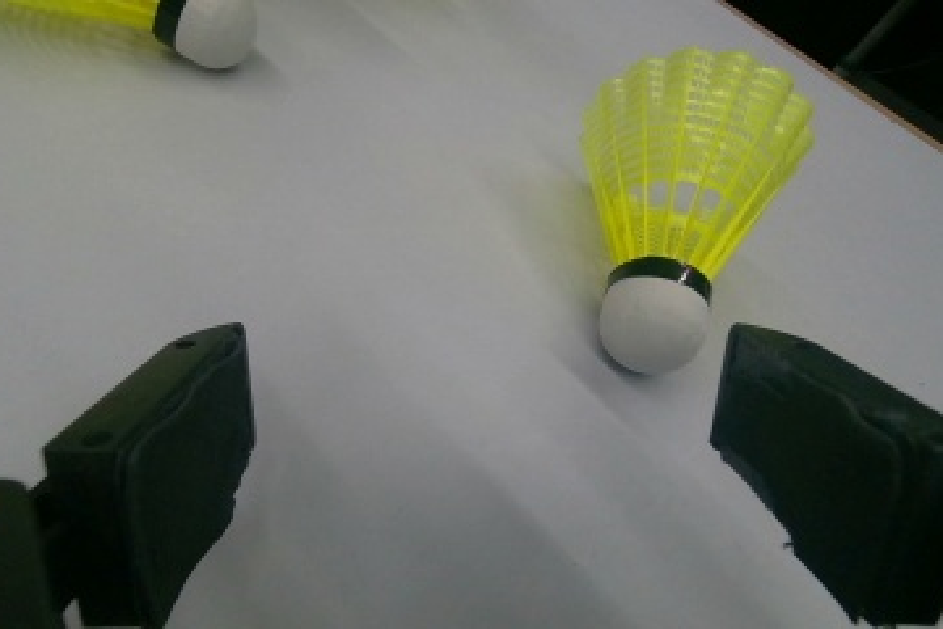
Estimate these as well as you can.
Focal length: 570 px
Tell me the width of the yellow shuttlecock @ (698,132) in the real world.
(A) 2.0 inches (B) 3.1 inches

(A)

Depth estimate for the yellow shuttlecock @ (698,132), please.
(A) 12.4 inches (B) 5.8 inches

(B)

